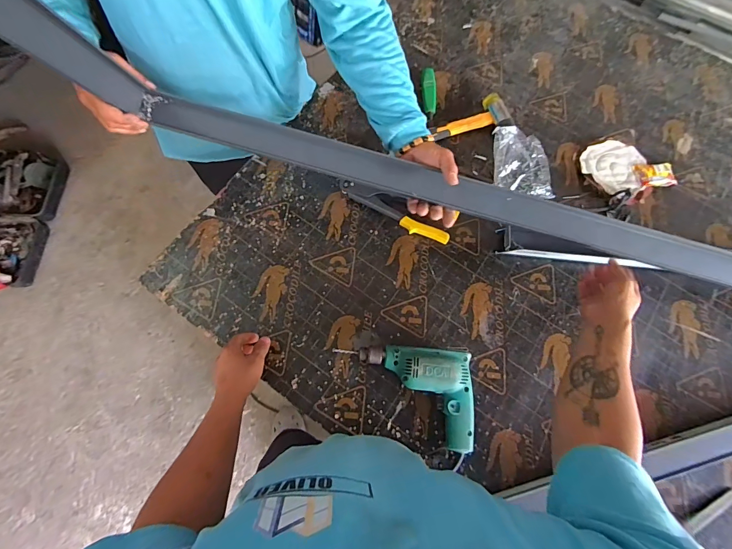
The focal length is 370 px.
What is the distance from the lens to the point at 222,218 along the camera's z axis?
2.424 ft

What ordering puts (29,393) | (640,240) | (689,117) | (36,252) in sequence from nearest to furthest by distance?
(640,240), (689,117), (29,393), (36,252)

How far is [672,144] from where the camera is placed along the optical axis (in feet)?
2.69

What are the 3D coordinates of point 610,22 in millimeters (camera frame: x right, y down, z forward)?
(622, -642, 922)

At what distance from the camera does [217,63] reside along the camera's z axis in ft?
1.97

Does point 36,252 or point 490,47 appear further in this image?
point 36,252

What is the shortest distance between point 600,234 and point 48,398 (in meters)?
1.86

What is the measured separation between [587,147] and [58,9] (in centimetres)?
101.2

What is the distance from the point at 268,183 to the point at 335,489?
625 mm

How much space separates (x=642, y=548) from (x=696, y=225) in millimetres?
782

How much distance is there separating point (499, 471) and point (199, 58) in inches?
32.89

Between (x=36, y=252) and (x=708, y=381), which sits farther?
(x=36, y=252)

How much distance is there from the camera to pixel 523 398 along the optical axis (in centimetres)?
65.5

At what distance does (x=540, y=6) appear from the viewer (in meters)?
0.93

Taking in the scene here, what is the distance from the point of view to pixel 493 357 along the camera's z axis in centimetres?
67.0

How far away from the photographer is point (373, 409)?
64.0 centimetres

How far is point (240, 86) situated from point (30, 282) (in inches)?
59.71

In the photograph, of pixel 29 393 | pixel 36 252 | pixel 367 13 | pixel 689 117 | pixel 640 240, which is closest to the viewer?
pixel 367 13

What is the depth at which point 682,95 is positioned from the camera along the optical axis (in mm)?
860

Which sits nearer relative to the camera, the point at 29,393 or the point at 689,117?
the point at 689,117

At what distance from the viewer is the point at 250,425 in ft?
4.45

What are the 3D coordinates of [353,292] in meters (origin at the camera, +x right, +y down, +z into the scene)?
(-0.024, 0.034, 0.700)

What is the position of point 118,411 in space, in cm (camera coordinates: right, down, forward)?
(-91.8, 50.7, 138.7)
